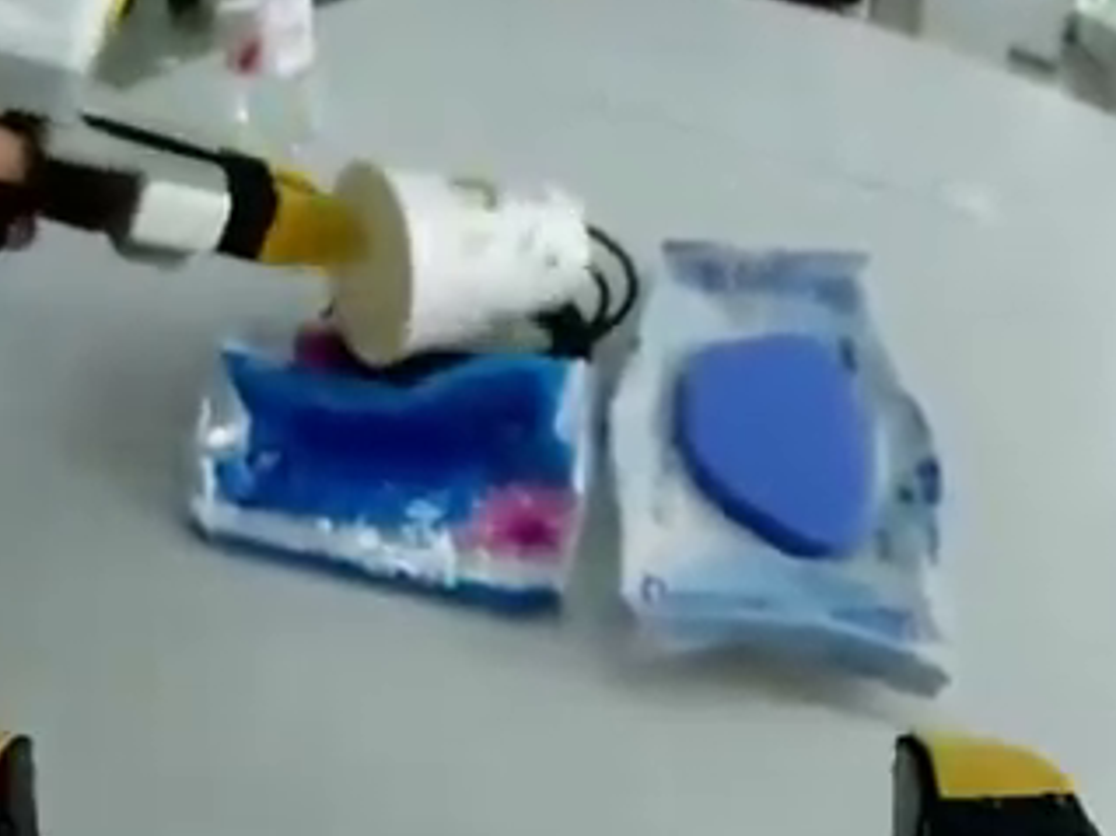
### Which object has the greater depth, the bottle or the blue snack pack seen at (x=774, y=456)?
bottle

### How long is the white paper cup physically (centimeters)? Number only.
8.5

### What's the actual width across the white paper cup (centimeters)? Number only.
5.7

